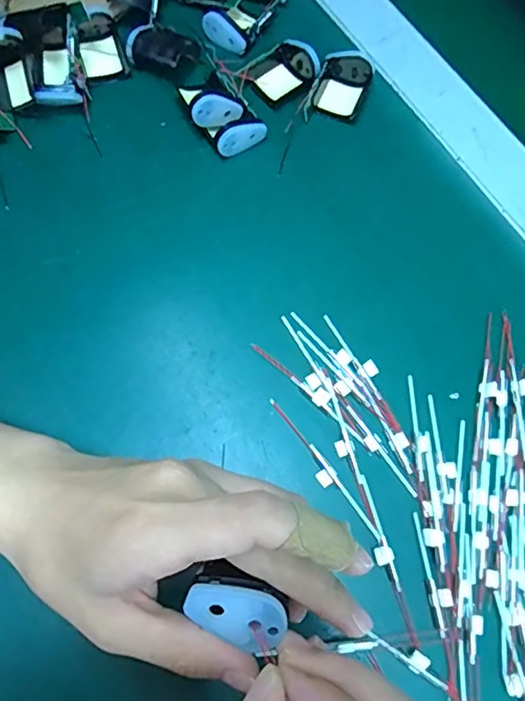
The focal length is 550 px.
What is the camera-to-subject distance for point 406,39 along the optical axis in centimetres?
41.1

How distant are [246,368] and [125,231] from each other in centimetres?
11.9

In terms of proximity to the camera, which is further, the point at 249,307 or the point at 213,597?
the point at 249,307

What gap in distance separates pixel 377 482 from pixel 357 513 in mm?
20

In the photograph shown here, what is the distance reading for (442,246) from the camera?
35.7 centimetres

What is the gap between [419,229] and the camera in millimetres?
362

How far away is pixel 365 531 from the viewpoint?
0.291 metres

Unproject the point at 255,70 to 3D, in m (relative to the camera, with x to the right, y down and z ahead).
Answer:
(-0.005, -0.196, 0.389)

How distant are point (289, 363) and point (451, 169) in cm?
17.7

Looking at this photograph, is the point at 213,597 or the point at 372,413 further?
the point at 372,413

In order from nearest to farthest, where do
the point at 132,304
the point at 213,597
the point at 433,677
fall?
the point at 213,597 → the point at 433,677 → the point at 132,304

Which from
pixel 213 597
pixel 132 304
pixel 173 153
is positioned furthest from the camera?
pixel 173 153

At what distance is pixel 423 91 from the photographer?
1.281 ft

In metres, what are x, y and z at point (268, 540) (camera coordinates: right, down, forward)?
(0.002, 0.059, 0.171)

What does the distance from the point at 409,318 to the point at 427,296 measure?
0.066 ft

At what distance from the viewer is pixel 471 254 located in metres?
0.353

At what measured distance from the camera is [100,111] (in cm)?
38.2

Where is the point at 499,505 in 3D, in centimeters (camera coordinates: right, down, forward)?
(12.6, 8.3, 29.5)

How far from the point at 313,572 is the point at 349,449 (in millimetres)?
115

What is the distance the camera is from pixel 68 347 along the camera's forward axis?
32.4cm

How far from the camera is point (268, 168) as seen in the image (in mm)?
368

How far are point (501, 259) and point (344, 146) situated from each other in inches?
5.07

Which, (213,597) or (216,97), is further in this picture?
(216,97)
